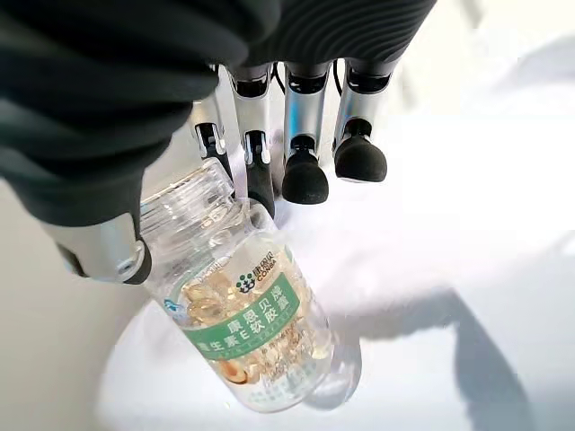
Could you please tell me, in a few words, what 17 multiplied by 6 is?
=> It is 102.
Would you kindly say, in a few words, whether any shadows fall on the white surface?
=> Yes, on the right side.
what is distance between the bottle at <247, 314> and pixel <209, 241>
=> 1.0 in
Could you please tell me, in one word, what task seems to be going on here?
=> Grasping
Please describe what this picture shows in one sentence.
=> A black and silver robotic hand is positioned at the neck of a clear bottle of golden softgel capsules with a green and white label, above a bright white surface.
